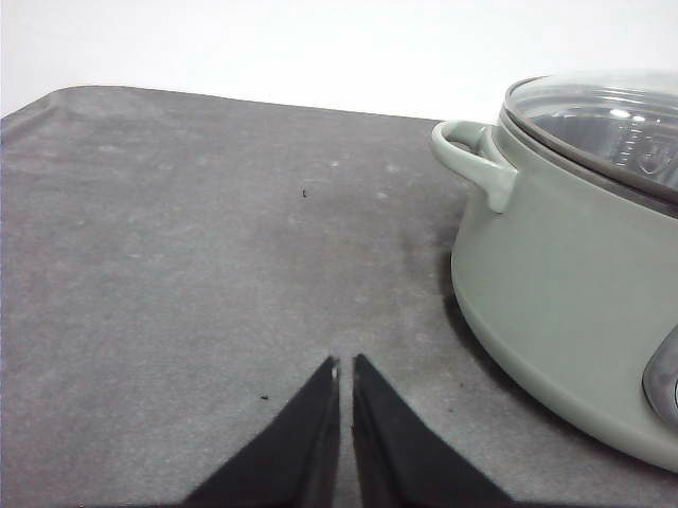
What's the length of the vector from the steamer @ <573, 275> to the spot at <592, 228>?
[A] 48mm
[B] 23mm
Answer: B
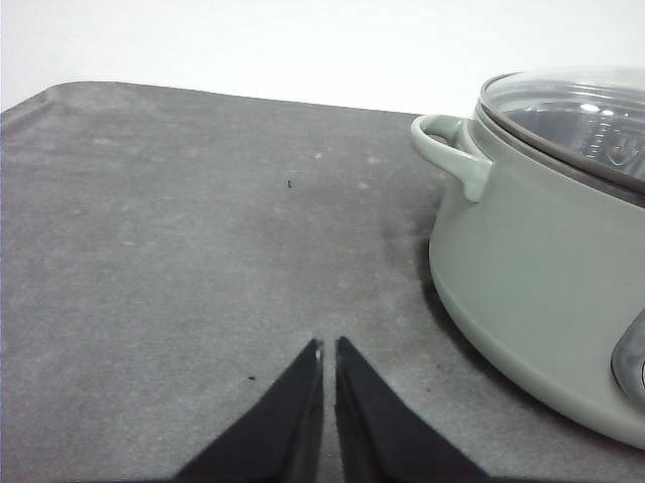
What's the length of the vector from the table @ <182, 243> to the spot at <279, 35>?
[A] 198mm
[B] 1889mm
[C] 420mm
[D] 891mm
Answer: C
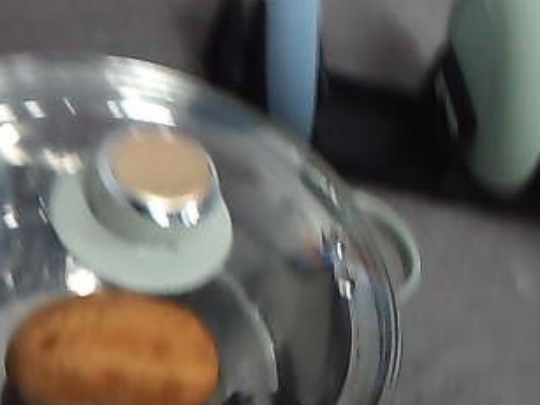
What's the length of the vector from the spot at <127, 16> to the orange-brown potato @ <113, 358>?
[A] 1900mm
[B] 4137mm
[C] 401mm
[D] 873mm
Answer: C
